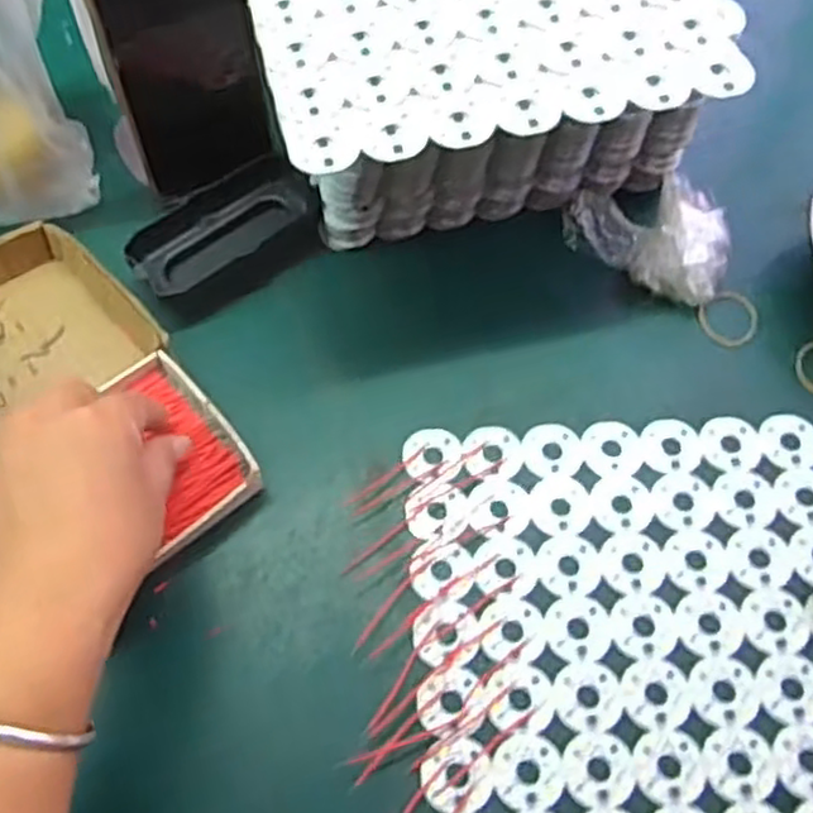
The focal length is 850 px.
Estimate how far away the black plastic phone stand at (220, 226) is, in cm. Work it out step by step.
Edge pixels: (134, 276), (303, 176)
Physical size ≈ 11.6 cm
Size in the image = √((303 − 134)² + (276 − 176)²) = 196 px
Distance from the camera = focal length × physical size / size in the image = 850 × 11.6 / 196 = 50.3 cm
